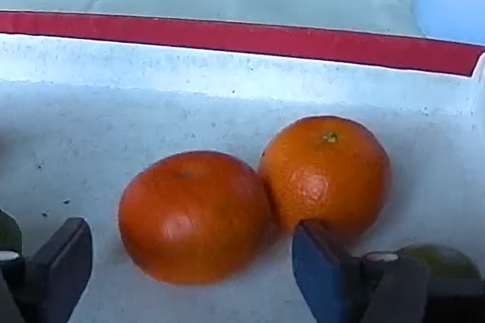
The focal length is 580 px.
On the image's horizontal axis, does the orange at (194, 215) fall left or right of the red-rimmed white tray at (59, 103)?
Right
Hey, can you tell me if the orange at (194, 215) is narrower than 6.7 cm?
Yes
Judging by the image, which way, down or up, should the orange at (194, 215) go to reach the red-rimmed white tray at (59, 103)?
Up
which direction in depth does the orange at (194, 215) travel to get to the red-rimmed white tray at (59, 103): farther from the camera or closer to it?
Farther
